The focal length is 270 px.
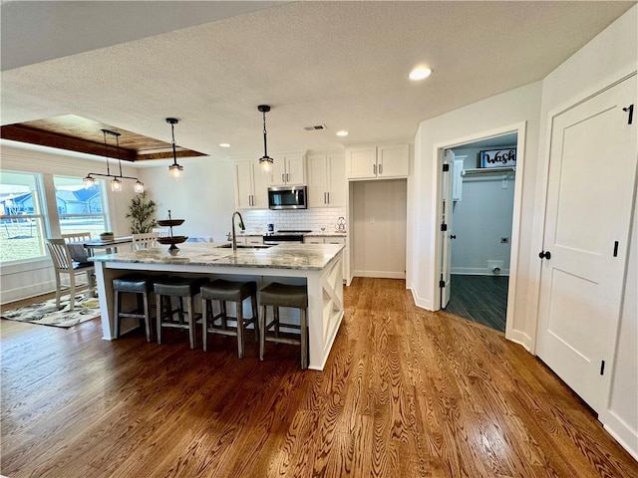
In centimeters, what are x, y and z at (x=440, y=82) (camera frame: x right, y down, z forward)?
(104, -134, 228)

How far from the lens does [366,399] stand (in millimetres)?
1889

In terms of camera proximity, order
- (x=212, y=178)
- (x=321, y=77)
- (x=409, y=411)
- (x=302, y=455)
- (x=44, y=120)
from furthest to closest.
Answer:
(x=212, y=178)
(x=44, y=120)
(x=321, y=77)
(x=409, y=411)
(x=302, y=455)

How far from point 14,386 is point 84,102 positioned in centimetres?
251

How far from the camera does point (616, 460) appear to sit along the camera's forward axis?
1.40 metres

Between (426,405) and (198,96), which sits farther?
(198,96)

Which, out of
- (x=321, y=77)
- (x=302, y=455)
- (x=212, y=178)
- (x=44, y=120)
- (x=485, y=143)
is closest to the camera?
(x=302, y=455)

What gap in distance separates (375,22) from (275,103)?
135 centimetres

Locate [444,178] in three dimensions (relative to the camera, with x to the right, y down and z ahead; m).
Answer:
(1.54, -0.74, 3.28)

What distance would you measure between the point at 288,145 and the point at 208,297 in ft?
9.45

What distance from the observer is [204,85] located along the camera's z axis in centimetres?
224

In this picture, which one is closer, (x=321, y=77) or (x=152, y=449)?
(x=152, y=449)

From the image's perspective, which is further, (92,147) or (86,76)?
(92,147)

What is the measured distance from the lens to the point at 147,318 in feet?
8.95

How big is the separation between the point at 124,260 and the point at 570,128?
398 cm

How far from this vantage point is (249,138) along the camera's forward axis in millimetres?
3947

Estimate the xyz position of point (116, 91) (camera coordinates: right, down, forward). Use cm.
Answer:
(-177, -129, 232)

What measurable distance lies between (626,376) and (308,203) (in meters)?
4.21

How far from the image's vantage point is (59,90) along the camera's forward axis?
2283 millimetres

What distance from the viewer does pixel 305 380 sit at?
2105 millimetres

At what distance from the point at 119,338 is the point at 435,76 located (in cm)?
398

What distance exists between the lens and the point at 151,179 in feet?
20.6

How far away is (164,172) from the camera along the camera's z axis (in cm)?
619
